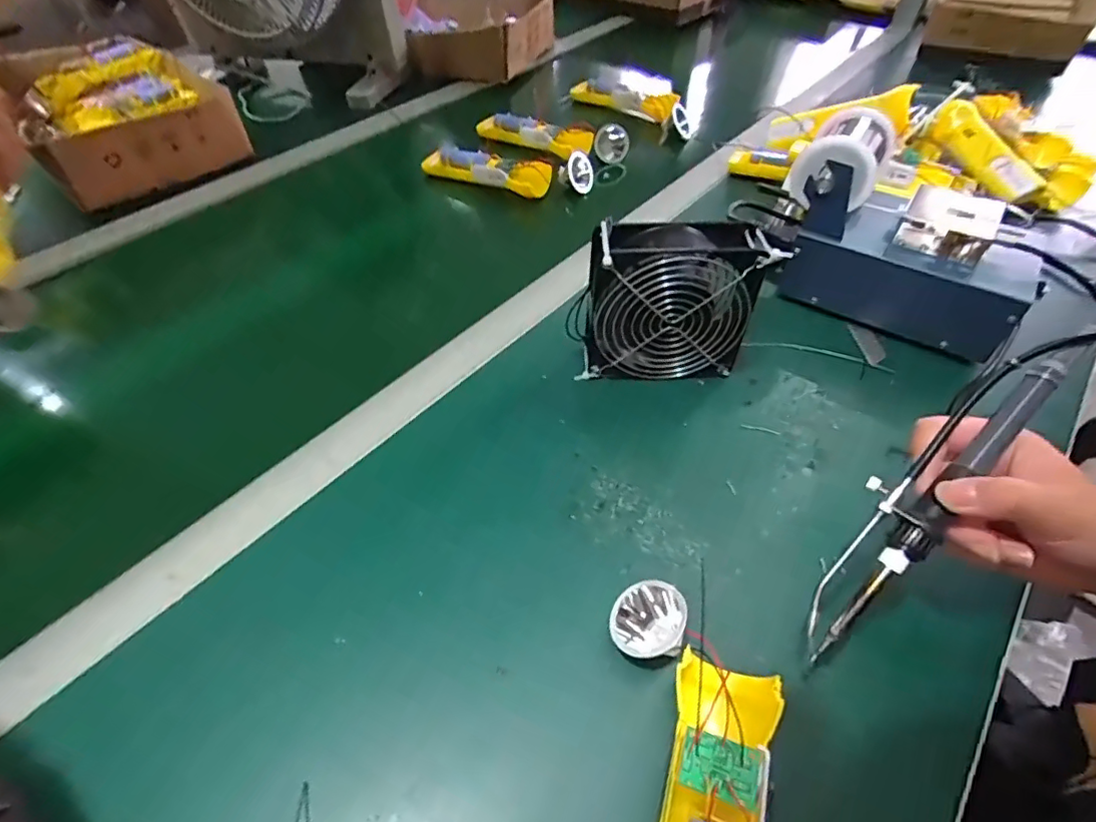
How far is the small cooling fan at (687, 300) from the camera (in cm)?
44.4
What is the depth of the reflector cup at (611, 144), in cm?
74.6
